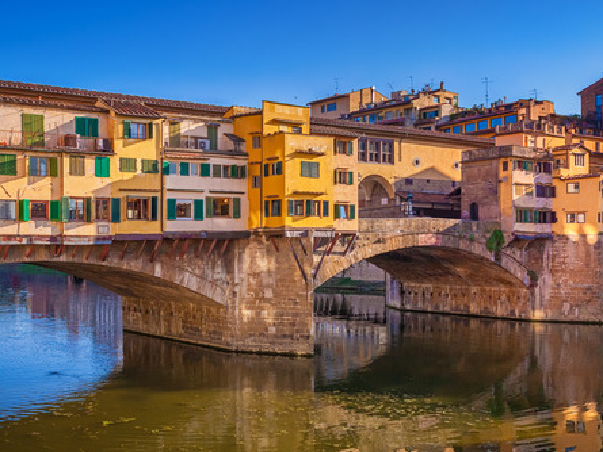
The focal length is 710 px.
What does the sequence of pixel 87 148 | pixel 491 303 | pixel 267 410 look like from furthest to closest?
pixel 491 303 > pixel 87 148 > pixel 267 410

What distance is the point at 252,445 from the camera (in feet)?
80.0

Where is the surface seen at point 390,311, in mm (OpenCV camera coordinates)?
(7894, 7590, 63002)

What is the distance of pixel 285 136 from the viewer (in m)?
37.6

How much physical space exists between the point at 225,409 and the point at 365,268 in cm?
4808

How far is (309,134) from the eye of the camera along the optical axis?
3892 cm

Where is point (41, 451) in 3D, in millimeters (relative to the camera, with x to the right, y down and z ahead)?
(-8327, 7212, 22803)

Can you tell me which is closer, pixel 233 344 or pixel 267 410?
pixel 267 410

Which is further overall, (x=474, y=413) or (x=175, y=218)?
(x=175, y=218)

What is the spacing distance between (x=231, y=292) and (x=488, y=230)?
21.6 m

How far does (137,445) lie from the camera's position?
2370 centimetres

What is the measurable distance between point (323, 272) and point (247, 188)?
6.64 metres

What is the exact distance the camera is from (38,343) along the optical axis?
42.8 meters

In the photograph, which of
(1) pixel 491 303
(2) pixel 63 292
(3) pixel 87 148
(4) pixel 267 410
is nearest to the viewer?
(4) pixel 267 410

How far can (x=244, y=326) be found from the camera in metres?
39.4

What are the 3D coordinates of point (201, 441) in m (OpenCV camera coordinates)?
(-3.46, 7.43, 24.58)

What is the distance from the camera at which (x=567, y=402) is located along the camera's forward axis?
104ft

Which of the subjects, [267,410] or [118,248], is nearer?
[267,410]

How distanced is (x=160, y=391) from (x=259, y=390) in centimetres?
440

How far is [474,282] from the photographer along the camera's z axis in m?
57.8

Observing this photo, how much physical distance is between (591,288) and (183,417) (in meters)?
36.7

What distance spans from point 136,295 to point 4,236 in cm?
1562

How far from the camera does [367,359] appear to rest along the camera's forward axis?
4101 cm
